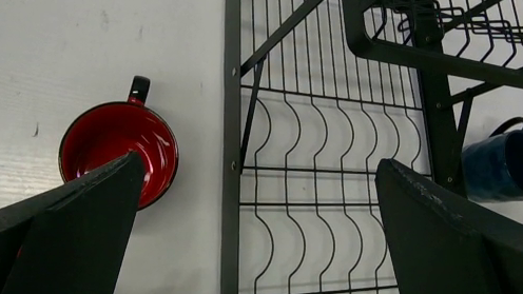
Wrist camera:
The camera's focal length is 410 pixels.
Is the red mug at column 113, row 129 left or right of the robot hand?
left

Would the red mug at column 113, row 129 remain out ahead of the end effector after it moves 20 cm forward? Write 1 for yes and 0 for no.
0

